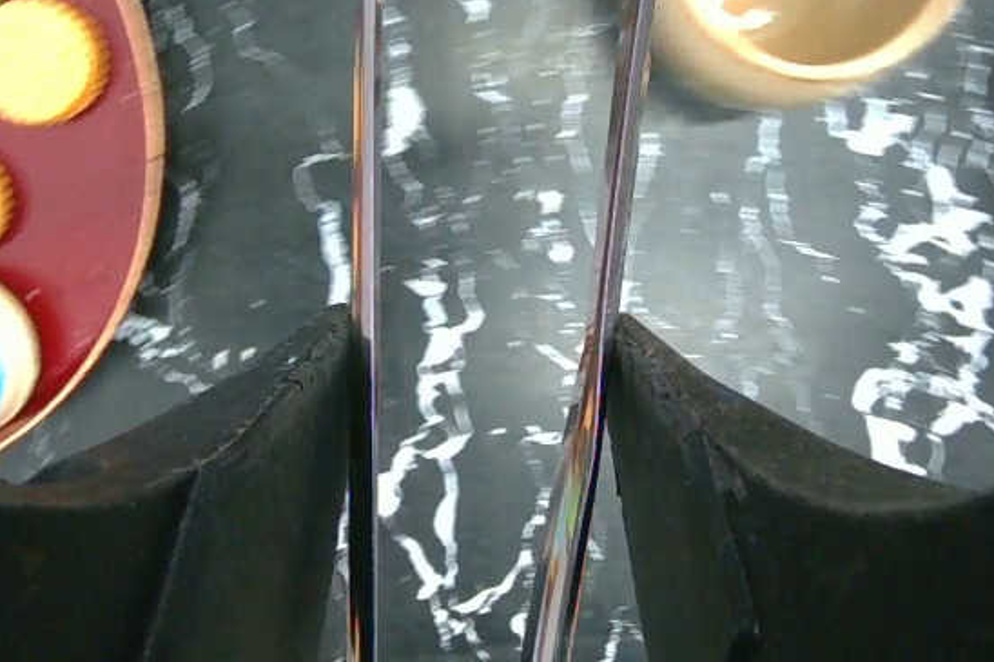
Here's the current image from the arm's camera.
Should a planner that only sees the right half of the picture be able to grasp the orange biscuit at pixel (38, 58)? no
Would turning the camera left swing it away from or toward the orange biscuit at pixel (38, 58)? toward
